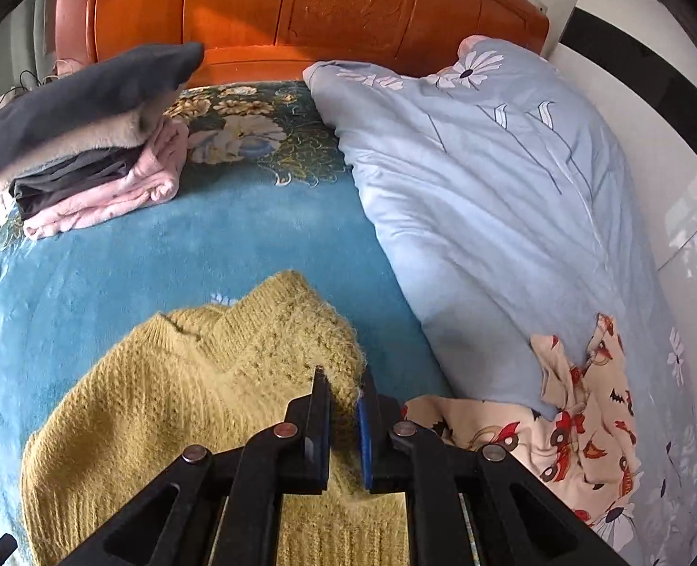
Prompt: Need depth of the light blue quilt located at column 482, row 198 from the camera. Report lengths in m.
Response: It's 0.402 meters away.

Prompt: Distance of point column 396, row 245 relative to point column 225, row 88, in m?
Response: I get 0.677 meters.

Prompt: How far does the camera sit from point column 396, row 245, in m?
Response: The camera is 0.365 meters from point column 396, row 245.

